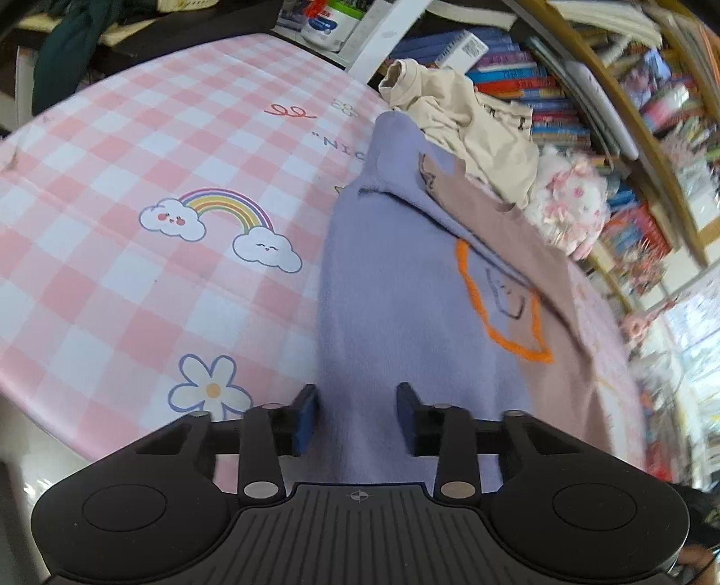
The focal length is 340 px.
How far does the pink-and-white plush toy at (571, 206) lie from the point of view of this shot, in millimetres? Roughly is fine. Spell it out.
Four hundred ninety-four millimetres
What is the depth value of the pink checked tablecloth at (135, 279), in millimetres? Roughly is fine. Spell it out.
One hundred forty-three millimetres
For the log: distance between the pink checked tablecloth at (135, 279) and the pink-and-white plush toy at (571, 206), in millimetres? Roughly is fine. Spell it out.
Six hundred twenty-six millimetres
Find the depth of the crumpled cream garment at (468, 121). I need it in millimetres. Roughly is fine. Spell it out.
Four hundred fifty-four millimetres
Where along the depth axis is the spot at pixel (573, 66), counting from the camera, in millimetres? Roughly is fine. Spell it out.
Three hundred sixty-eight millimetres
